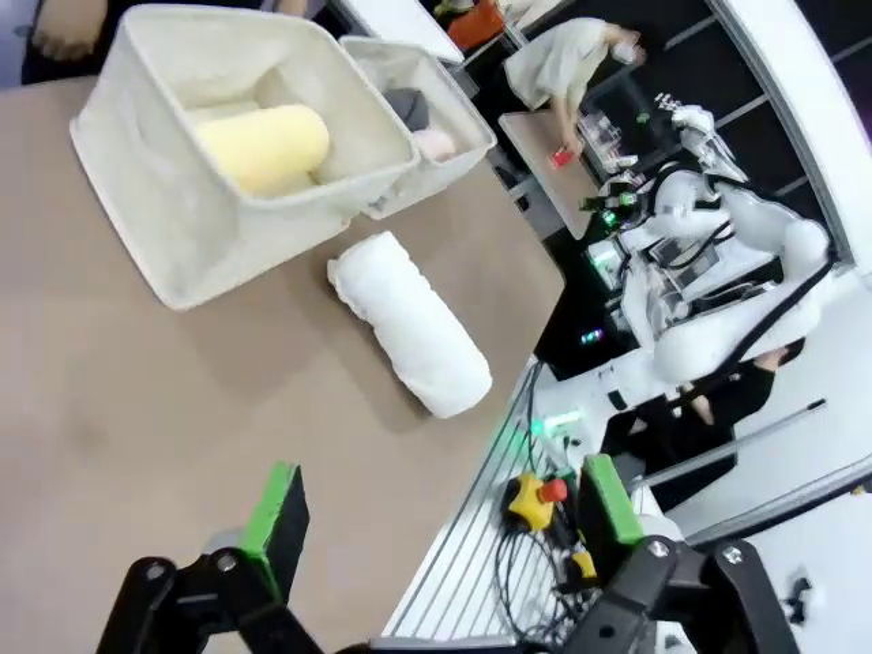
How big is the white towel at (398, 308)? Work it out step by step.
True size ≈ 20.4 cm
Endpoints: (352, 246), (471, 406)
Apparent size = √((471 − 352)² + (406 − 246)²) = 199 px
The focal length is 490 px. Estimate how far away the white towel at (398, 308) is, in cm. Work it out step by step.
Depth = focal length × true size / apparent size = 490 × 20.4 / 199 = 50.2 cm
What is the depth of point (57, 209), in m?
0.303
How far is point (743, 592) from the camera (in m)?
0.076
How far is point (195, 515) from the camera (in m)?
0.301
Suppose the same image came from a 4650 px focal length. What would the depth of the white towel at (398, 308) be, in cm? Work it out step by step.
Depth = focal length × true size / apparent size = 4650 × 20.4 / 199 = 476.7 cm
